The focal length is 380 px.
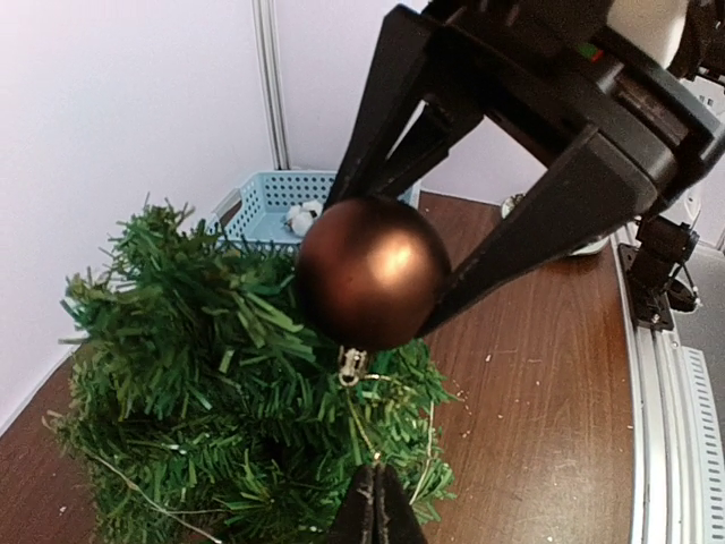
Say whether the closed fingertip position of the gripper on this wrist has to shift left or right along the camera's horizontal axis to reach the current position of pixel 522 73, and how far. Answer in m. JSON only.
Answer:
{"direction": "right", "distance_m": 0.035}

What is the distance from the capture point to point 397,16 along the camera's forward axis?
0.091 metres

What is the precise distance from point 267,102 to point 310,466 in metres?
0.822

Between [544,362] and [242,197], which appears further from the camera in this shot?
[242,197]

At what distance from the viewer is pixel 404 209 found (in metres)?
0.106

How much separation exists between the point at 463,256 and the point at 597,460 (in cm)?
34.8

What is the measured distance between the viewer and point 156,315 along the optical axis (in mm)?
102

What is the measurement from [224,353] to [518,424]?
32.7 cm

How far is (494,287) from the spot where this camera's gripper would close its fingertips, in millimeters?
60

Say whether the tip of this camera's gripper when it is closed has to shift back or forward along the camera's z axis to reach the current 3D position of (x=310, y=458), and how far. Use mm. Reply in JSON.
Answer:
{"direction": "forward", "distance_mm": 37}

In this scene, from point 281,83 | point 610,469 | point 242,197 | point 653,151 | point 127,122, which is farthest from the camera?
point 281,83

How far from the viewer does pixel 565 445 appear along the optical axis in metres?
0.323

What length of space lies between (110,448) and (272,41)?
819mm

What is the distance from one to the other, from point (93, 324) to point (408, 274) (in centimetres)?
9.3

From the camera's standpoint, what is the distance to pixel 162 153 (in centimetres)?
54.9

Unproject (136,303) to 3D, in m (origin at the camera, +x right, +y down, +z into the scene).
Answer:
(-0.069, 0.006, 0.097)

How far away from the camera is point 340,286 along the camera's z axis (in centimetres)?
9.9

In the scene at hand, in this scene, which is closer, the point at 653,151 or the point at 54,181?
the point at 653,151

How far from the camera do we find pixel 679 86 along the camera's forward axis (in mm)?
59

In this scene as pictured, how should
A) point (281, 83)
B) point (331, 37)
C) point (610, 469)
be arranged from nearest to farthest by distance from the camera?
point (610, 469), point (331, 37), point (281, 83)

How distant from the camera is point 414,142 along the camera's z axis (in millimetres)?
134

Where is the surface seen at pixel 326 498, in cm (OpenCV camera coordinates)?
(-1.7, 7.7, 12.3)

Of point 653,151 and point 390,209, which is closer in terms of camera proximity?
point 653,151

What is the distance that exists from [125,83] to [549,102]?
60.8 centimetres

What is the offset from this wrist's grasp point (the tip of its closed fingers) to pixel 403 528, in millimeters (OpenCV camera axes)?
(5, -6, -30)

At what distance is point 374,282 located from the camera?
9.7 cm

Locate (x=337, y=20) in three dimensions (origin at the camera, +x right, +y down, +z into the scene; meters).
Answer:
(-0.070, -0.515, 0.623)
